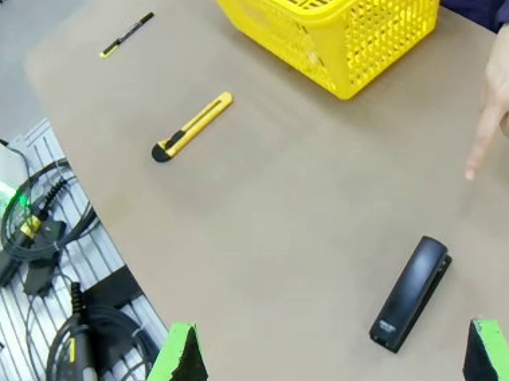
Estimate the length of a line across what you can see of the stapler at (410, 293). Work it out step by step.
Physical size ~ 11.8 cm
Edges: (380, 345), (440, 242)
Apparent size = sqrt((440 - 380)**2 + (345 - 242)**2) = 119 px
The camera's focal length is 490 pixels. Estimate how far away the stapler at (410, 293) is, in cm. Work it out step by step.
Depth = focal length * physical size / apparent size = 490 * 11.8 / 119 = 48.6 cm
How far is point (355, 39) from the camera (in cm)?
55.0
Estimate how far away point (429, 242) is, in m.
0.473
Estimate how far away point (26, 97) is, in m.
2.347
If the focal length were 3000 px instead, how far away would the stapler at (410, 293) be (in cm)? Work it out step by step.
Depth = focal length * physical size / apparent size = 3000 * 11.8 / 119 = 297.5 cm
